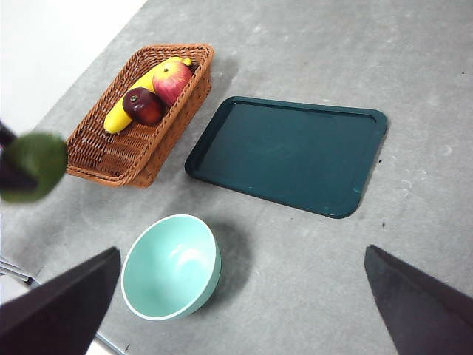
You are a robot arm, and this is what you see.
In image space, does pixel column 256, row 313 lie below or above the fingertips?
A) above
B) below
B)
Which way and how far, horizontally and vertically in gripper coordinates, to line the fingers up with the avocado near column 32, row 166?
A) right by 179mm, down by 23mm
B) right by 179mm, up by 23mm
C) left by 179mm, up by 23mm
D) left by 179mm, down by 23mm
D)
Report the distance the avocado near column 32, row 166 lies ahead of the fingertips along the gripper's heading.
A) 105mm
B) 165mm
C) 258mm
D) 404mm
B)
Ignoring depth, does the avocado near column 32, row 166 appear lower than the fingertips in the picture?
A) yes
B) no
B)
